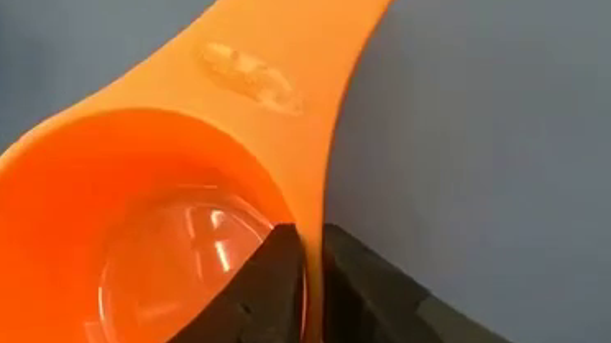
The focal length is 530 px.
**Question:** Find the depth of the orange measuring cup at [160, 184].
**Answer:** 12.7 centimetres or so.

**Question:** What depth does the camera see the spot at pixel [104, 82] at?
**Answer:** Around 15.5 centimetres.

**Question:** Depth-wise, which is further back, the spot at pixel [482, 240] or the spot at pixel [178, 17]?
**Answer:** the spot at pixel [178, 17]

